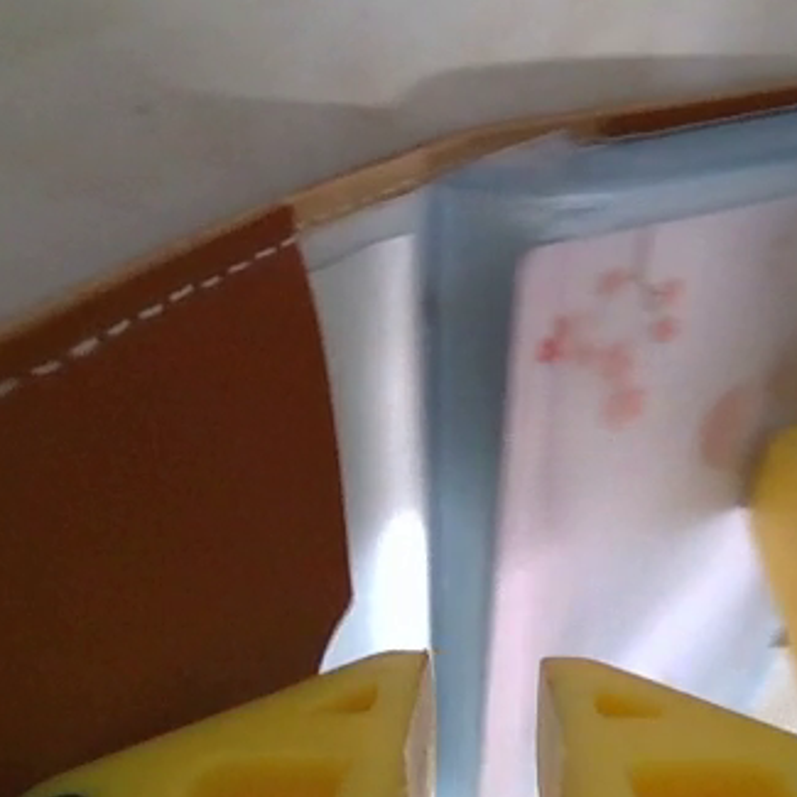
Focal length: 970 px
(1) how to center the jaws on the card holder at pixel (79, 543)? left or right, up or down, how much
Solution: left by 3.3 centimeters and up by 2.4 centimeters
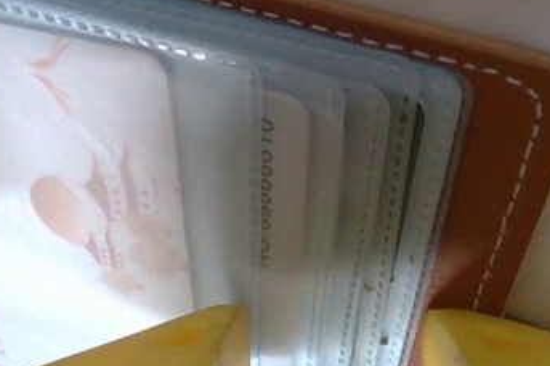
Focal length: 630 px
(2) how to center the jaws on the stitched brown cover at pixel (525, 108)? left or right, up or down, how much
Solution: right by 2.0 centimeters and up by 4.0 centimeters
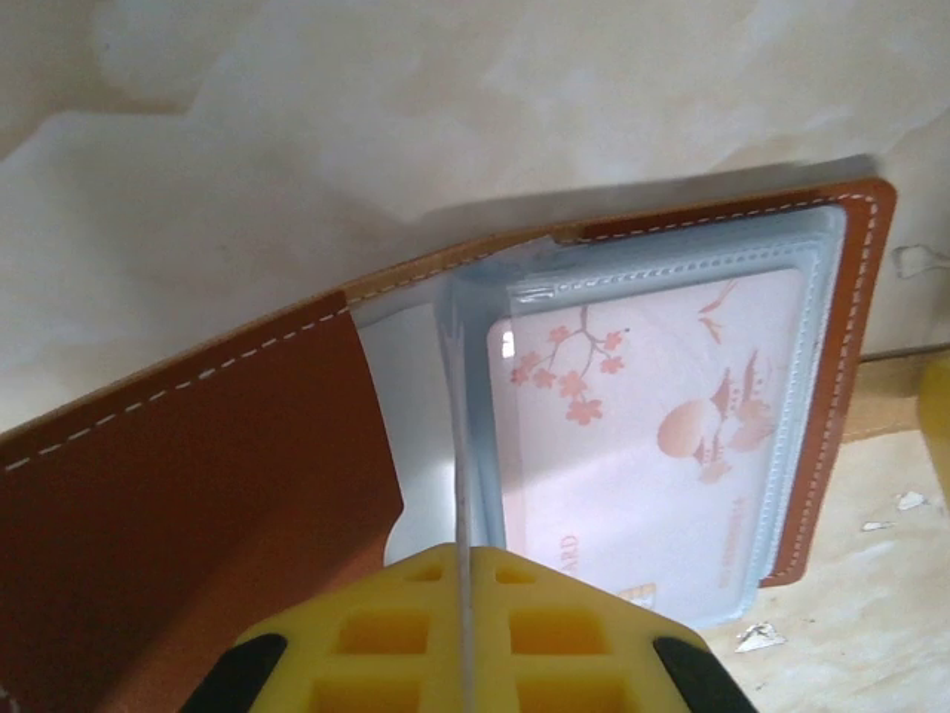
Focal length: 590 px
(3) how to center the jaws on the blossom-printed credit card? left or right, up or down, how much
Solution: right by 2.9 centimeters and up by 2.0 centimeters
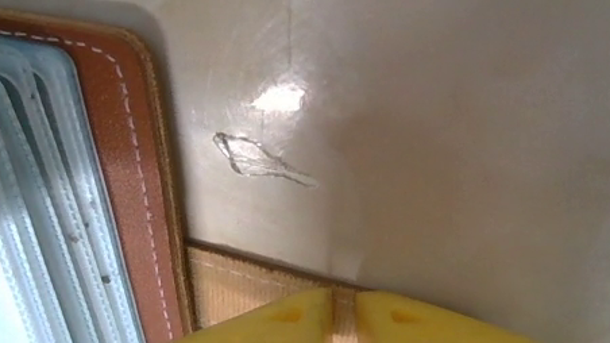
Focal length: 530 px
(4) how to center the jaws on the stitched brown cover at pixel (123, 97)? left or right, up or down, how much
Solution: left by 3.3 centimeters and up by 4.1 centimeters
